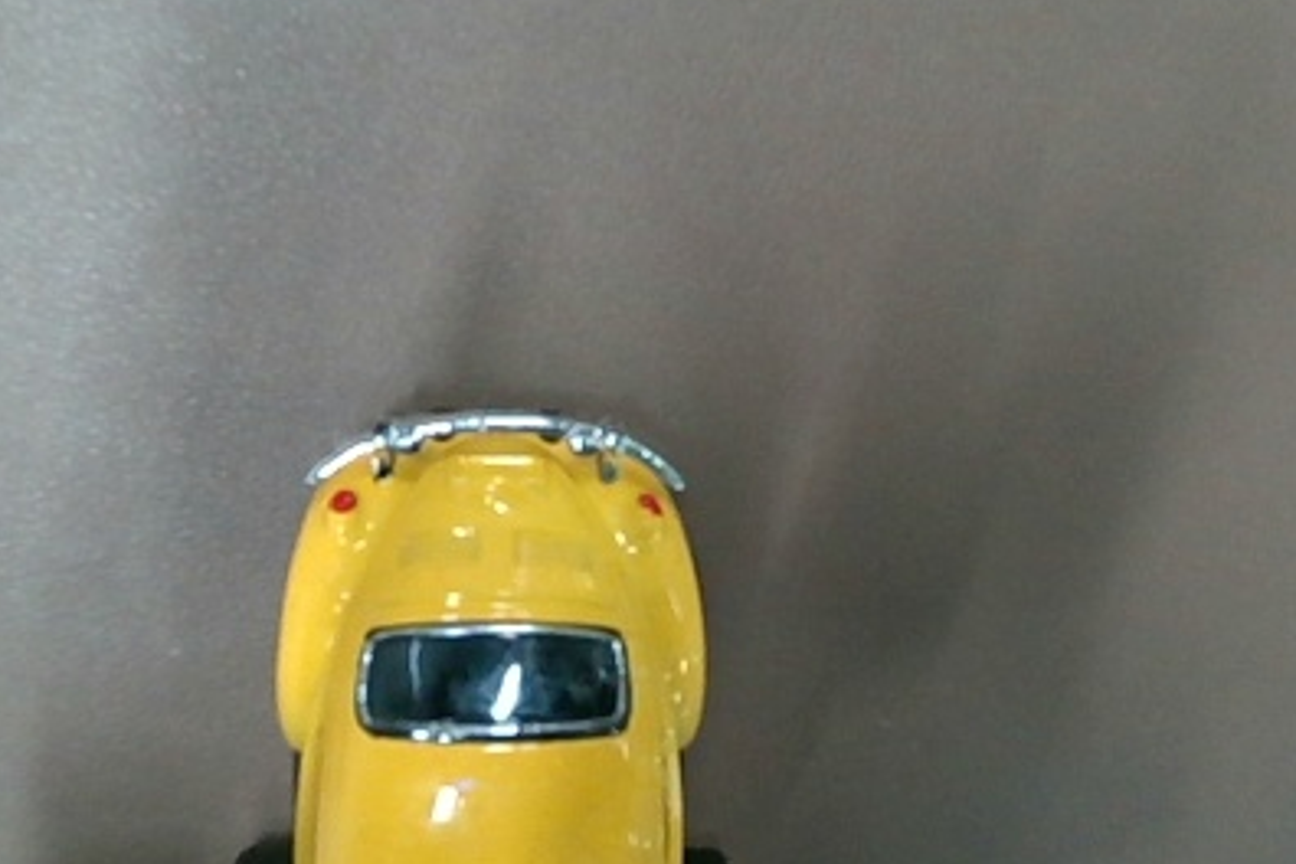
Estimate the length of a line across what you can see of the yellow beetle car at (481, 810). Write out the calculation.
Actual span: about 3.8 cm
Edges: (296, 810), (679, 810)
Span in the image = 679 - 296 = 383 px
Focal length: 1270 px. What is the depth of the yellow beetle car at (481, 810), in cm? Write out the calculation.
Depth = focal length * actual span / span in the image = 1270 * 3.8 / 383 = 12.6 cm
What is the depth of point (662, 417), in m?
0.15
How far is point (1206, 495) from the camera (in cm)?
15.9
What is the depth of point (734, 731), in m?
0.16
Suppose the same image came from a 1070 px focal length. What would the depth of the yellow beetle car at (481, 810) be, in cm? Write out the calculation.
Depth = focal length * actual span / span in the image = 1070 * 3.8 / 383 = 10.6 cm
